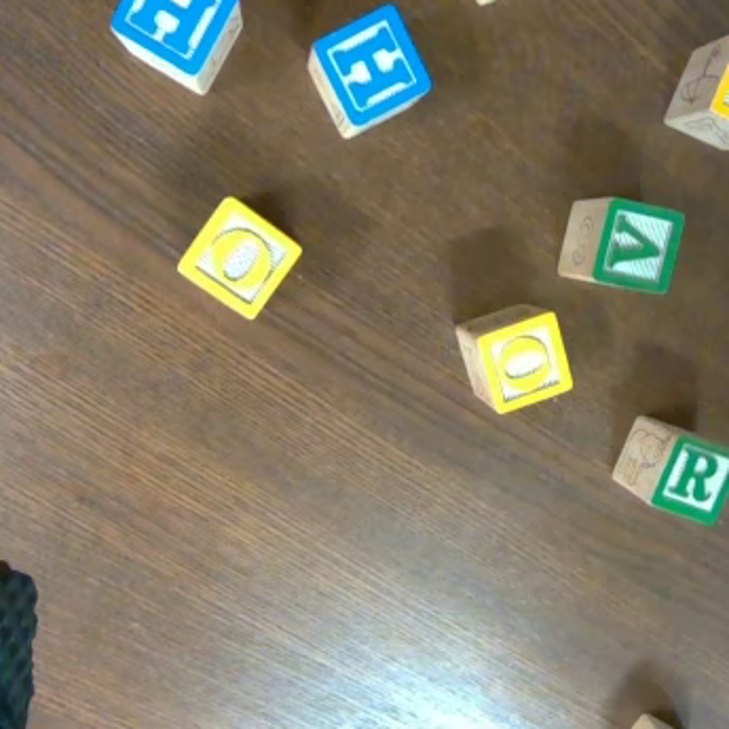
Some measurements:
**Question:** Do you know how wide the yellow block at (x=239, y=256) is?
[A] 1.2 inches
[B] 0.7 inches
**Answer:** A

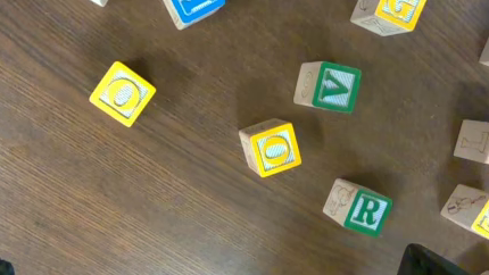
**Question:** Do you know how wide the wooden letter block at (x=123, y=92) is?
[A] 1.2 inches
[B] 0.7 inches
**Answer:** A

